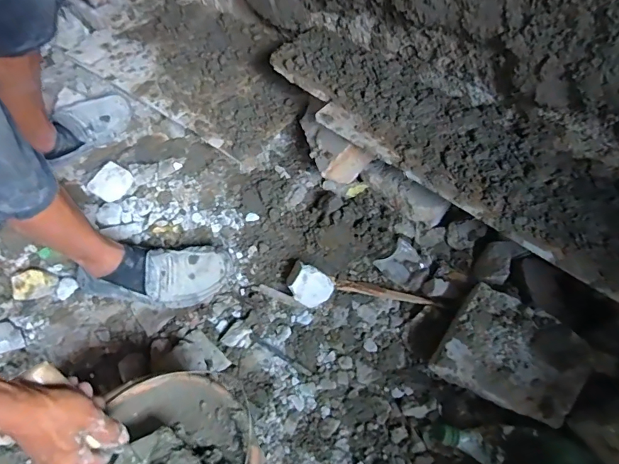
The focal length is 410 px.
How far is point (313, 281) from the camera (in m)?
0.730
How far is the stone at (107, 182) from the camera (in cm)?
85.4
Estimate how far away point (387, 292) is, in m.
0.761
